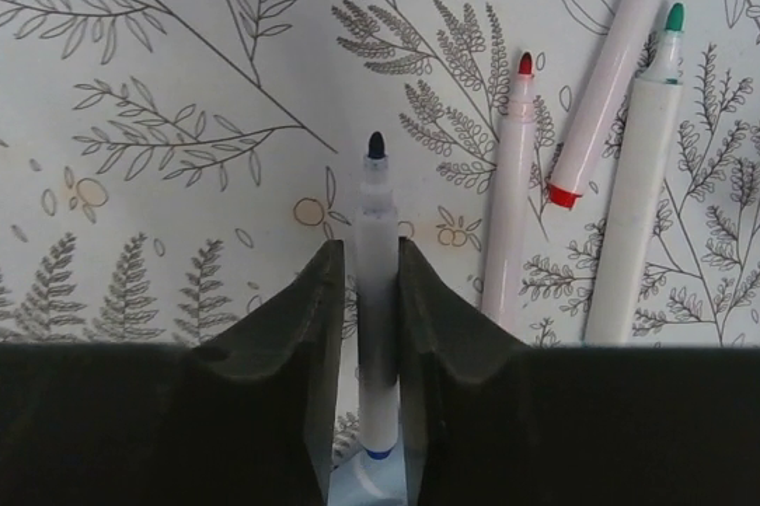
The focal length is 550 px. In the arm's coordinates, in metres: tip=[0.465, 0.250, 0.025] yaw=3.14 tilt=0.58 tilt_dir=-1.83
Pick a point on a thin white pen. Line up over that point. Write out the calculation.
Thin white pen: at (506, 230)
Going straight down, the gripper lands at: (369, 250)
Gap right in the image ≈ 0.039 m
Gap up in the image ≈ 0.003 m
Image right, in the arm's axes = (cos(yaw), sin(yaw)) = (cos(3.14), sin(3.14)) = (-1.000, 0.002)
Image up, in the arm's axes = (-sin(yaw), cos(yaw)) = (-0.002, -1.000)
Move = gap right × image right + gap up × image up = 0.039 × (-1.000, 0.002) + 0.003 × (-0.002, -1.000) = (-0.039, -0.003) m
Target = tip + move = (0.465, 0.250) + (-0.039, -0.003) = (0.426, 0.247) m
Distance to move = √((-0.039)² + (-0.003)²) = 0.039 m
Lined up before the move (within 0.02 m)? 0.039 ≥ 0.02, so no
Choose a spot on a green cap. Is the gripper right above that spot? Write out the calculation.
Green cap: at (675, 18)
Going straight down, the gripper lands at: (369, 250)
Gap right in the image ≈ 0.080 m
Gap up in the image ≈ 0.060 m
Image right, in the arm's axes = (cos(yaw), sin(yaw)) = (cos(3.14), sin(3.14)) = (-1.000, 0.002)
Image up, in the arm's axes = (-sin(yaw), cos(yaw)) = (-0.002, -1.000)
Move = gap right × image right + gap up × image up = 0.080 × (-1.000, 0.002) + 0.060 × (-0.002, -1.000) = (-0.080, -0.060) m
Target = tip + move = (0.465, 0.250) + (-0.080, -0.060) = (0.385, 0.190) m
Distance to move = √((-0.080)² + (-0.060)²) = 0.100 m
Lined up (within 0.02 m)? 0.100 ≥ 0.02, so no
